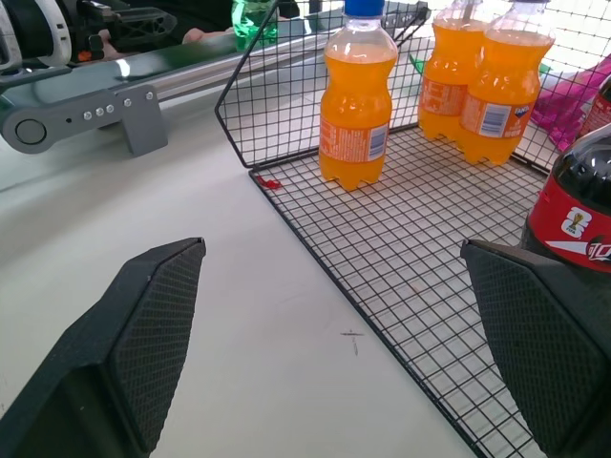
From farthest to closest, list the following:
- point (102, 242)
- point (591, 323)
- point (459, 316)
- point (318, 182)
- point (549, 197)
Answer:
point (318, 182) > point (102, 242) > point (459, 316) > point (549, 197) > point (591, 323)

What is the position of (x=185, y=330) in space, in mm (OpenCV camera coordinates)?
(-27, 23, 86)

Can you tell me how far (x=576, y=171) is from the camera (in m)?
0.186

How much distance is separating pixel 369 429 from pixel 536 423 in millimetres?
141

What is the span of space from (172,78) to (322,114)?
0.605ft

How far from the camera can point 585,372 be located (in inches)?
2.36

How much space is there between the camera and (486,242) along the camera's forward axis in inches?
3.71

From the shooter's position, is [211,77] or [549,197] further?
[211,77]

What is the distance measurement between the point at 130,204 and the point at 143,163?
73 mm

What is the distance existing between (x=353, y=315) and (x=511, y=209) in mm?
189

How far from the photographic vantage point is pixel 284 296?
0.857ft

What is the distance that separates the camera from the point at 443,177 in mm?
374

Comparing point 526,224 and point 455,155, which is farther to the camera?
point 455,155

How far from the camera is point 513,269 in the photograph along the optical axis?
0.260 ft

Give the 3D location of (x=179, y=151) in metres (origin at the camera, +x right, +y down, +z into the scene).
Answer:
(-0.137, -0.086, 0.417)

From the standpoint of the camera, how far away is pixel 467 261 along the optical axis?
0.327 ft

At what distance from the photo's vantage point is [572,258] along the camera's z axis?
0.646ft

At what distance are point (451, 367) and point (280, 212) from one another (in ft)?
0.592

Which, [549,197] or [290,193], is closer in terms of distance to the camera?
[549,197]

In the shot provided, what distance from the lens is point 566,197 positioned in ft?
0.622

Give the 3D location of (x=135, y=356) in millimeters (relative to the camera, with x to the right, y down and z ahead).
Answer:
(-28, 21, 62)

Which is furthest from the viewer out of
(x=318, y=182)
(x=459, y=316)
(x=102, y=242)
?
(x=318, y=182)

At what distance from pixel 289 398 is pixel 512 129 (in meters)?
0.317
